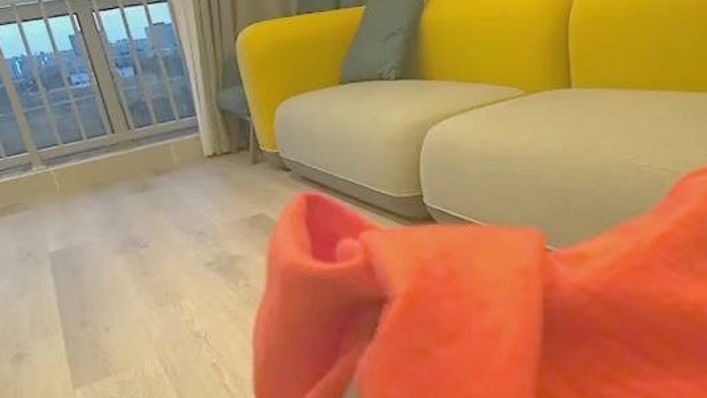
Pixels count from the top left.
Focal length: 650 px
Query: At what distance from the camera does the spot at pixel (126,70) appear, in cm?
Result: 393
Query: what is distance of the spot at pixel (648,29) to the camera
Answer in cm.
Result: 178
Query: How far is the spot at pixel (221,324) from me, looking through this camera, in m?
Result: 1.67
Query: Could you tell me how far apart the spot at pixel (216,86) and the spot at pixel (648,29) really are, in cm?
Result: 263
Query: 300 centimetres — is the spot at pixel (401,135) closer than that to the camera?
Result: Yep.
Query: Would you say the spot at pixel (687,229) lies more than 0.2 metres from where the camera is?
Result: Nope.
